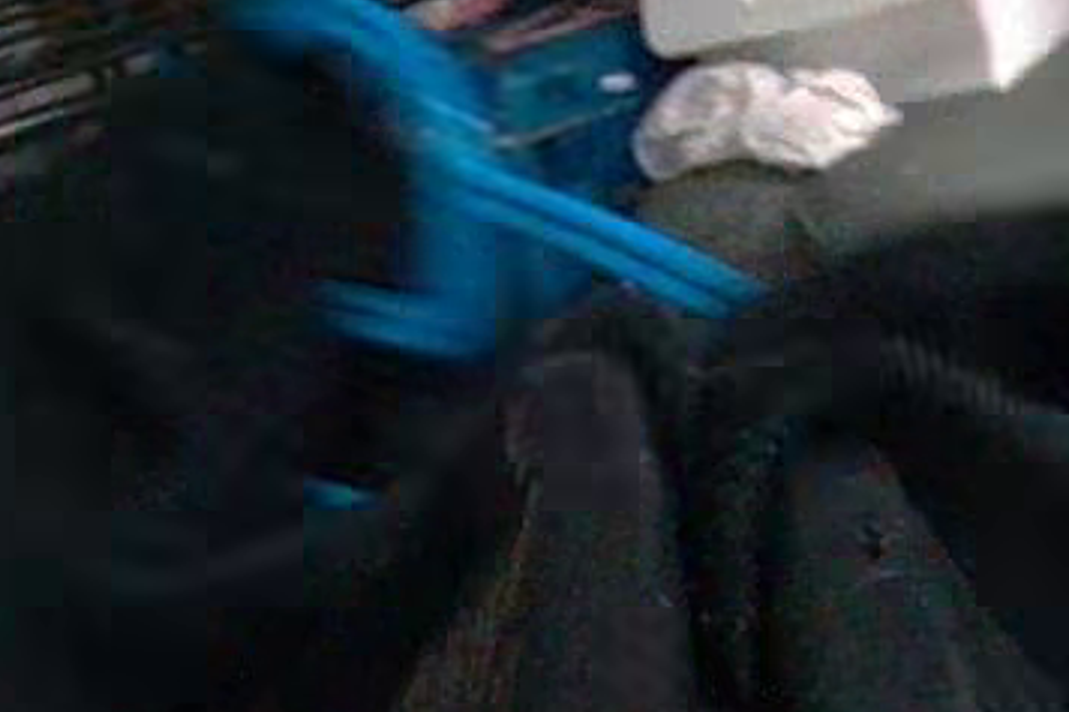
> what length is the white garment
1: 380 millimetres 2: 90 millimetres 3: 145 millimetres 4: 235 millimetres
4
